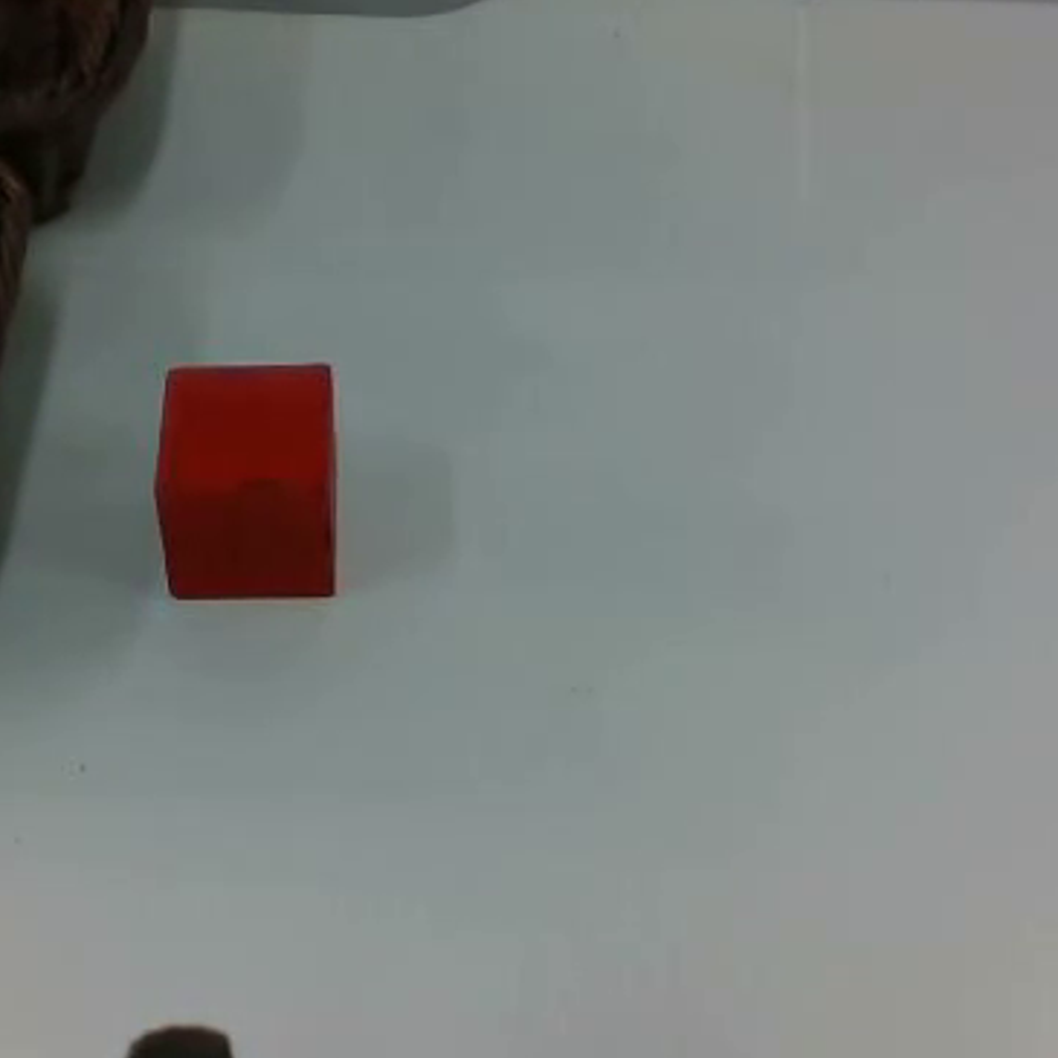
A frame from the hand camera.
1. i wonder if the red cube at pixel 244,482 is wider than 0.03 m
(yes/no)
Yes
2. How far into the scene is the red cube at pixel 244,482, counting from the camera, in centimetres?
The depth is 48.2 cm.
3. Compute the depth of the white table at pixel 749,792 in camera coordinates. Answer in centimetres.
Maybe 46.8 cm.
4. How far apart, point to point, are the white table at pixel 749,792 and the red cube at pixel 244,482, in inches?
Around 6.2 in.
